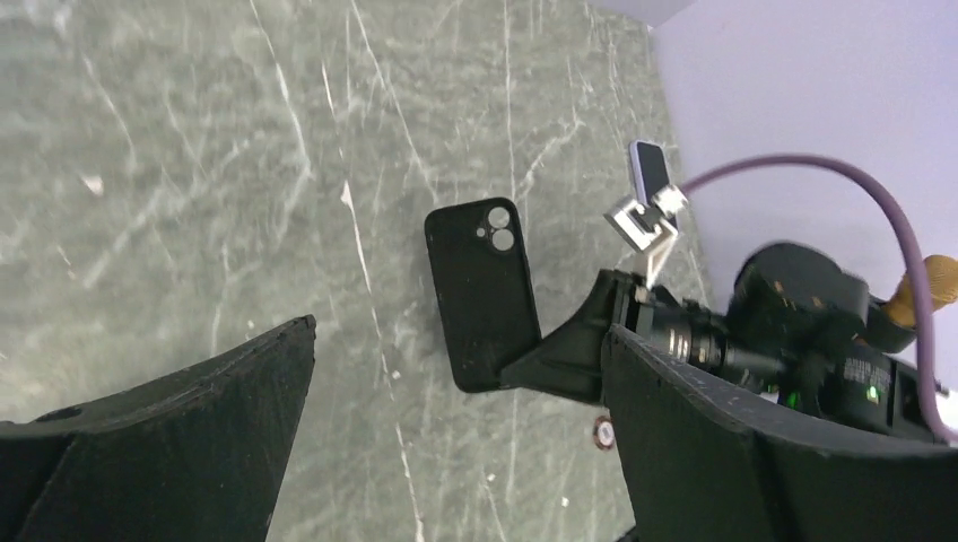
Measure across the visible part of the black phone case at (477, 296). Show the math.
True size: about 7.4 cm
Opposite edges: (439, 304), (531, 287)
Size in the image = sqrt((531 - 439)^2 + (304 - 287)^2) = 94 px
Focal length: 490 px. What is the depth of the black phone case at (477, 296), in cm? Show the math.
Distance = focal length * true size / size in the image = 490 * 7.4 / 94 = 38.6 cm
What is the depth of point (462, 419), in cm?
46.1
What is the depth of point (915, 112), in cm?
60.6
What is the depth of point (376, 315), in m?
0.426
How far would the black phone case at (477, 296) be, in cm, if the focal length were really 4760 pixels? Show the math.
Distance = focal length * true size / size in the image = 4760 * 7.4 / 94 = 374.7 cm
